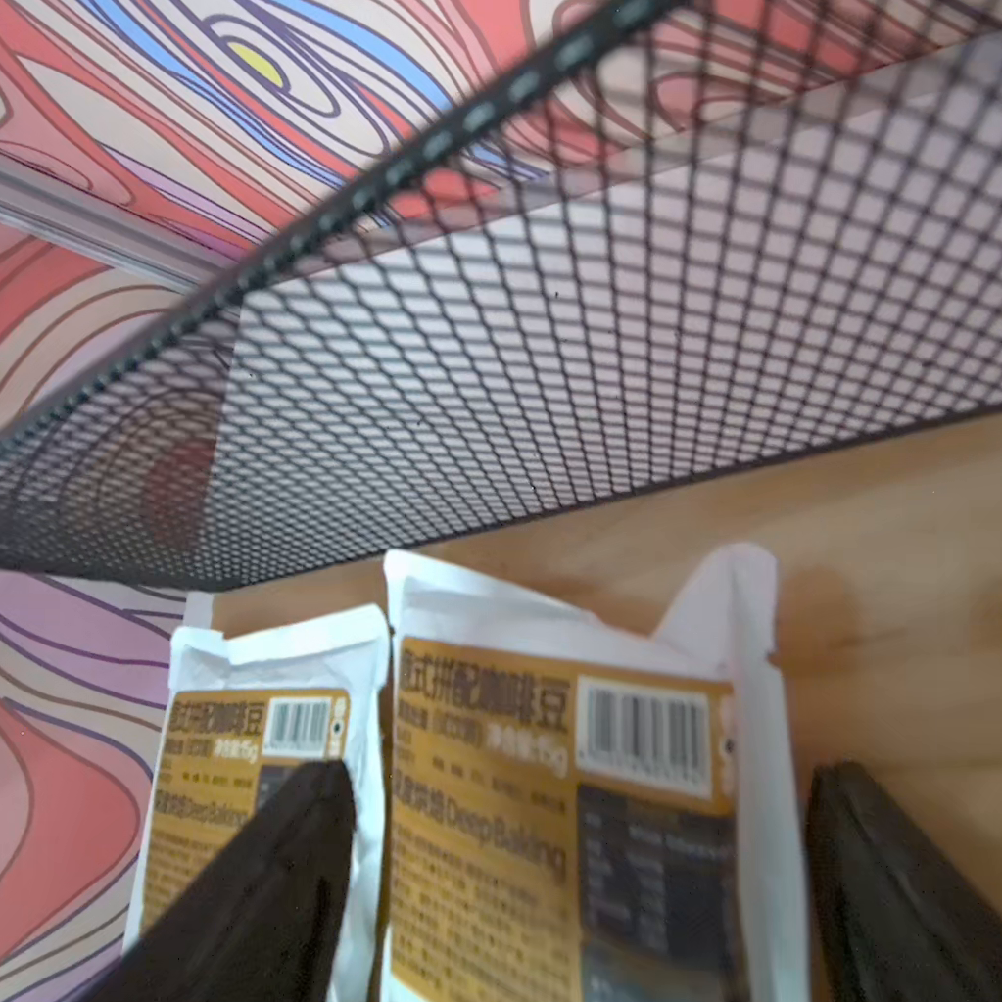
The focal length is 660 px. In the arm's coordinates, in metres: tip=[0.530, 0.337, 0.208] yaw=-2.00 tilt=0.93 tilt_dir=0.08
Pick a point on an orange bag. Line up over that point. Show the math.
Orange bag: pixel (579, 809)
Where the gripper would land: (598, 803)
Offset right in the picture ≈ -0.003 m
Offset up in the picture ≈ -0.001 m
Picture right, in the arm's axes = (cos(yaw), sin(yaw)) = (cos(-2.00), sin(-2.00)) = (-0.416, -0.909)
Picture up, in the arm's axes = (-sin(yaw), cos(yaw)) = (0.909, -0.416)
Move = offset right × picture right + offset up × picture up = -0.003 × (-0.416, -0.909) + (-0.001) × (0.909, -0.416) = (0.000, 0.003) m
New position = tip + move = (0.530, 0.337) + (0.000, 0.003) = (0.530, 0.340) m
Distance to move = √(0.000² + 0.003²) = 0.003 m
Lined up before moving (within 0.02 m)? 0.003 < 0.02, so yes
